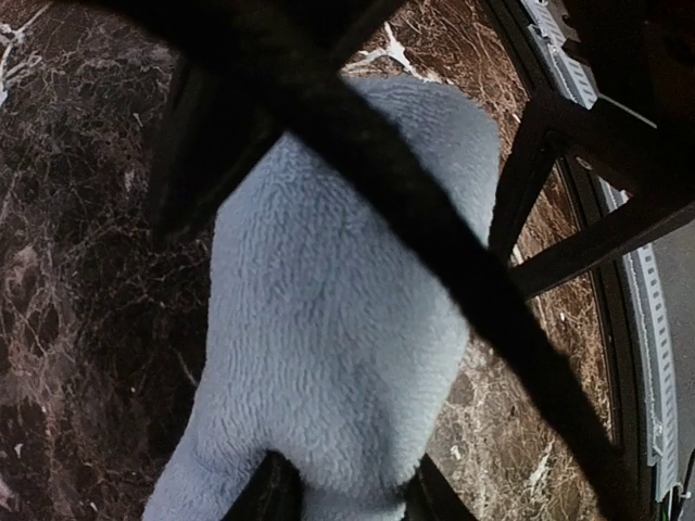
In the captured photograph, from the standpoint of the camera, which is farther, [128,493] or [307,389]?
[128,493]

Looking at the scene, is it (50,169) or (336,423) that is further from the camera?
(50,169)

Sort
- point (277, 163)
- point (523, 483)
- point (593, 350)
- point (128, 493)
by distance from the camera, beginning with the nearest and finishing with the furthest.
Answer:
point (277, 163) → point (128, 493) → point (523, 483) → point (593, 350)

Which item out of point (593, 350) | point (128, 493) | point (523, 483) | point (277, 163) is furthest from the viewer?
point (593, 350)

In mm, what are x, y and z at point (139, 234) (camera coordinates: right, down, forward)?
(-75, -10, 126)

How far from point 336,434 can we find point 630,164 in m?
0.11

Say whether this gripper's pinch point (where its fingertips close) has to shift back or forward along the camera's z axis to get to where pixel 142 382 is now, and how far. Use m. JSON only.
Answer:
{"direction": "forward", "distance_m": 0.022}

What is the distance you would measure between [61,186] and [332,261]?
0.12 metres

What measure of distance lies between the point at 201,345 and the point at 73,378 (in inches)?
2.02

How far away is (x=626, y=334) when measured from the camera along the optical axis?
0.707 feet

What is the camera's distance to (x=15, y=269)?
0.10 metres

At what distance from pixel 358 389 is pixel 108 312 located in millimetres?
97

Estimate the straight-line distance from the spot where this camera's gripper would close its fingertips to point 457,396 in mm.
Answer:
82

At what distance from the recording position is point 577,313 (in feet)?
0.65

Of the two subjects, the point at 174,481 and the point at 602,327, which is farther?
the point at 602,327

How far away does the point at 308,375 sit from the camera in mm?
76

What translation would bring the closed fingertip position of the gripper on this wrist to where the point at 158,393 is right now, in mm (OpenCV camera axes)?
(-66, -8, 23)

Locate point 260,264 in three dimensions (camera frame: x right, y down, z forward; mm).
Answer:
(-16, 0, 76)

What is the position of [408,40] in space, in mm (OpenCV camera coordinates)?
(44, -138, 202)

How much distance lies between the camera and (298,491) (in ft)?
0.25

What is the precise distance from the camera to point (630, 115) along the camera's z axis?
0.08 metres

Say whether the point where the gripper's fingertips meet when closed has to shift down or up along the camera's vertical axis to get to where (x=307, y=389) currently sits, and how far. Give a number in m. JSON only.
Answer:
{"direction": "up", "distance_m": 0.027}

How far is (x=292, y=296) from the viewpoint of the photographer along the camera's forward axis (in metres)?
0.07

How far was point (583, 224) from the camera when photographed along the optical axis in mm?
221

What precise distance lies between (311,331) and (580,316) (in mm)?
200

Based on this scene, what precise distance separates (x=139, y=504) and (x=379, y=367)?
0.353 feet

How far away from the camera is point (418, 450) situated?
0.08 meters
